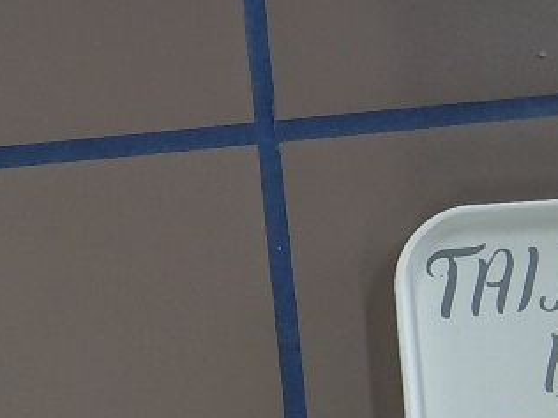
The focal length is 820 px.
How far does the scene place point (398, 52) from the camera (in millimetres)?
383

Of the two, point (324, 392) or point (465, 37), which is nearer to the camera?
point (324, 392)

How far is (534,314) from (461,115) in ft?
0.31

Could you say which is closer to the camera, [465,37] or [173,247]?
[173,247]

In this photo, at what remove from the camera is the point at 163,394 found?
1.163ft

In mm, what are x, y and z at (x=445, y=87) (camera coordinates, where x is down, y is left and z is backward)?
(-54, -74, -384)

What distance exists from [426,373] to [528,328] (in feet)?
0.16

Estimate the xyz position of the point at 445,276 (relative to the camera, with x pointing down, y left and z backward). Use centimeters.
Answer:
(3.0, -7.3, -37.2)

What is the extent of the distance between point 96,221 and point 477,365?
0.590 feet

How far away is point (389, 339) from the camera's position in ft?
1.21

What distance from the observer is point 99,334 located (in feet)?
1.16

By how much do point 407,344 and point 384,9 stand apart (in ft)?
0.49

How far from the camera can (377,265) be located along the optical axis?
1.218 ft

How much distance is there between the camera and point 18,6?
0.36 m

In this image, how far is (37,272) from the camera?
0.35 m

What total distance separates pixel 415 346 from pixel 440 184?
0.241 feet

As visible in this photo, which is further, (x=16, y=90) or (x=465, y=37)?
(x=465, y=37)

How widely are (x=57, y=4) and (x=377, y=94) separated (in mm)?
149

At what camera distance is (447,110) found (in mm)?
383

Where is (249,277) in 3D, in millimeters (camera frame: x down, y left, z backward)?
(31, 13, -364)

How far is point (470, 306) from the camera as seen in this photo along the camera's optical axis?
372 mm
